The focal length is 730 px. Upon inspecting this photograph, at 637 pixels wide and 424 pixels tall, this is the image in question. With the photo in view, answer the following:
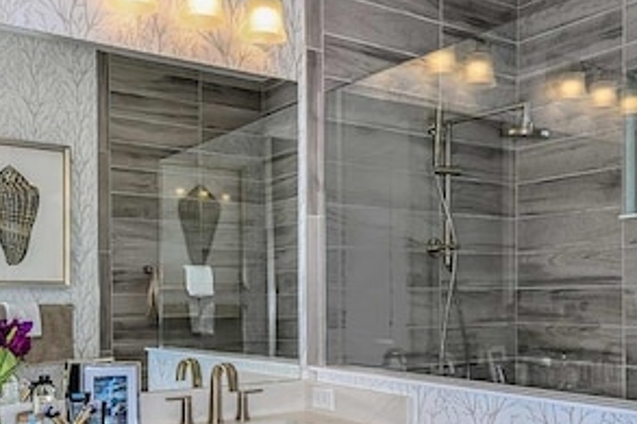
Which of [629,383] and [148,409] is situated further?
[148,409]

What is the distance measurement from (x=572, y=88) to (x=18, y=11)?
1614mm

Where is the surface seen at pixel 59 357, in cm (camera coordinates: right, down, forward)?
(-76, 43, 206)

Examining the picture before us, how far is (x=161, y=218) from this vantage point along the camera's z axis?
2.35m

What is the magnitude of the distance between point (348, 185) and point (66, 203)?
3.26 ft

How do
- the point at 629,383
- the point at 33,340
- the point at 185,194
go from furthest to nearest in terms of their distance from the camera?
the point at 185,194
the point at 33,340
the point at 629,383

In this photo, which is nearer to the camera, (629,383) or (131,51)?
(629,383)

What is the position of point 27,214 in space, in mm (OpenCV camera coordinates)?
(-837, 11, 2080)

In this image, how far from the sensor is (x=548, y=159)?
232 cm

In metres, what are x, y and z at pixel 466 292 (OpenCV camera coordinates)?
(0.50, 0.28, 2.48)

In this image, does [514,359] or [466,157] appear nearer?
[514,359]

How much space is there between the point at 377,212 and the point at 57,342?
46.6 inches

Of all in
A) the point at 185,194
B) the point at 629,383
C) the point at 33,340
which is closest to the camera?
the point at 629,383

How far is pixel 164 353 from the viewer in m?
2.28

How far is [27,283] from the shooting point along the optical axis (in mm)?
2058

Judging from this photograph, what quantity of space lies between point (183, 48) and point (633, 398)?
1713mm

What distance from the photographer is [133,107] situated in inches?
91.7

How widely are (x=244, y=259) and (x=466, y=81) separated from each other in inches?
38.5

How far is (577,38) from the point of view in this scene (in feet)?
7.37

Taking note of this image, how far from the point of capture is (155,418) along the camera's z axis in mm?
2225

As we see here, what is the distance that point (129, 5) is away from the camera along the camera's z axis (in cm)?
229

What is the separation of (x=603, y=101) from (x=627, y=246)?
416mm

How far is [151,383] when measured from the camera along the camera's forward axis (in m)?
2.23
